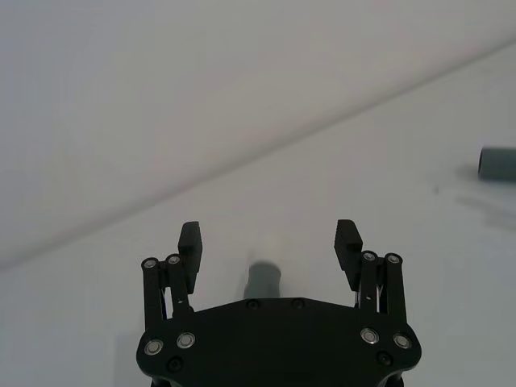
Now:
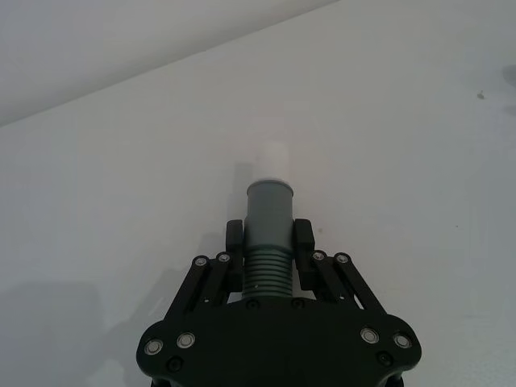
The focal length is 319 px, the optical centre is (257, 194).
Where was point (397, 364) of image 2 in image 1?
on the gripper
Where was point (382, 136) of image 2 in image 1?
[358, 226]
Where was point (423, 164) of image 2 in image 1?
[389, 246]
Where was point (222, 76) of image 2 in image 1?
[244, 187]
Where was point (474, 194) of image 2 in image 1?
[427, 268]
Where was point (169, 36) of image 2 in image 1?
[207, 162]
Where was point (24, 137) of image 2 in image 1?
[106, 239]
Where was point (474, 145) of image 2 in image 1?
[430, 229]
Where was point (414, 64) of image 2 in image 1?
[388, 167]
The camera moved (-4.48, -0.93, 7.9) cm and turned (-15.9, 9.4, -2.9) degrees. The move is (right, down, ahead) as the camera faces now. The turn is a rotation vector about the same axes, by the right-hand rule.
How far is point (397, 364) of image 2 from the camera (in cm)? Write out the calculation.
In image 1: it moves with the camera, so can't triangulate
Estimated depth: about 9.0 cm
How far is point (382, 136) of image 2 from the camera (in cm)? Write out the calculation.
In image 1: (358, 226)
Lens distortion: small
With the camera's turn undone = (358, 226) rotated by (15.9, -9.4, 2.9) degrees = (304, 141)
Disparity in x = 304 - 382 = -78 px
Pixels from centre = 304 - 257 = 47 px
Depth = (focal length * move right - pixels from centre * move ahead) / disparity = (319 * (-4.48) - 47 * 7.9) / (-78) = (-1429.12 - 371.3) / (-78) = -1800.42 / (-78) = 23.1 cm
